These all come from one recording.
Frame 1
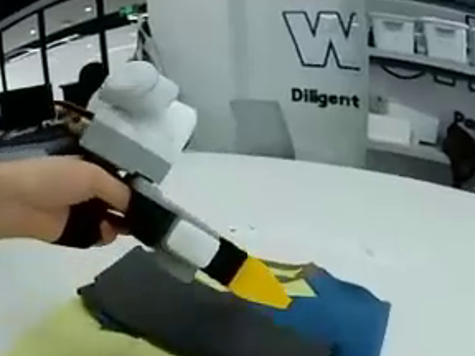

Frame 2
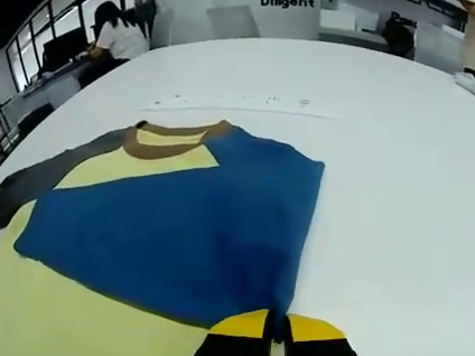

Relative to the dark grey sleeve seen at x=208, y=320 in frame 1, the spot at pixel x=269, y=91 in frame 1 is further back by 2.378 m.
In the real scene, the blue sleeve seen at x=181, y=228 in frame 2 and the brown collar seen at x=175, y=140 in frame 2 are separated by 0.129 m, point to point.
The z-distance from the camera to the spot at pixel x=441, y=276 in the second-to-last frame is 0.444 m.
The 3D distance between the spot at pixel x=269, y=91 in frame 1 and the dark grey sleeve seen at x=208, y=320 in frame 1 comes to 2.538 m.
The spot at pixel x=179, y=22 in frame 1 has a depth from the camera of 2.528 m.
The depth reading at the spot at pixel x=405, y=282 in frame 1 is 0.427 m.
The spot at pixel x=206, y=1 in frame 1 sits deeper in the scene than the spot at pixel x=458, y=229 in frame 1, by 1.815 m.
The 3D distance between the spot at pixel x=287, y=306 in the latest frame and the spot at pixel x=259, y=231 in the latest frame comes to 0.052 m.
